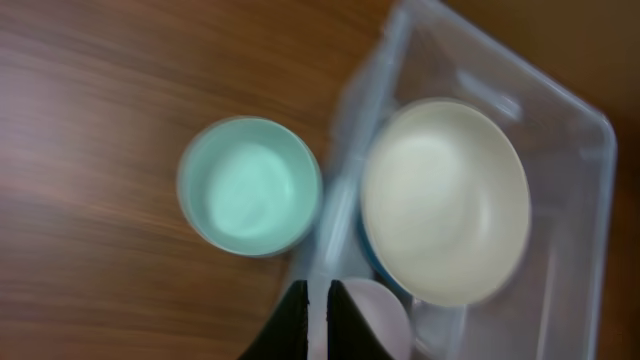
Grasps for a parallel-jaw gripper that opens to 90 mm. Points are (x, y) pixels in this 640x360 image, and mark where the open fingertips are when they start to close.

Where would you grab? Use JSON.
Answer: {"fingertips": [[270, 178], [327, 167]]}

